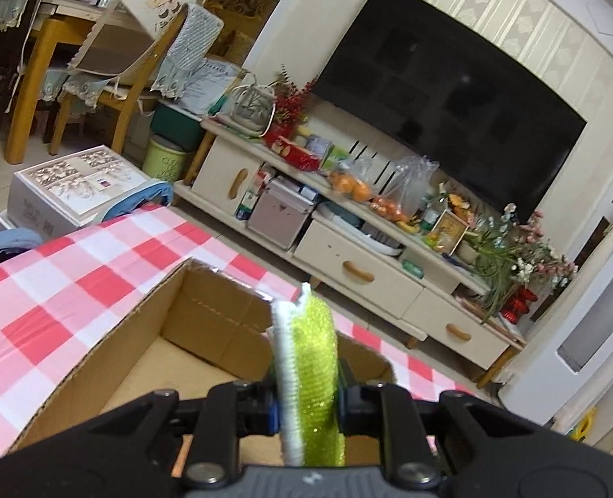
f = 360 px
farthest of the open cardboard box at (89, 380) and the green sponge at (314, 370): The open cardboard box
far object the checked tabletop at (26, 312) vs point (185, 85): Point (185, 85)
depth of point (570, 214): 1.4 m
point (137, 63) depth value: 1.1 m
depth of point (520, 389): 1.3 m
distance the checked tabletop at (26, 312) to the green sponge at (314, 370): 0.3 m
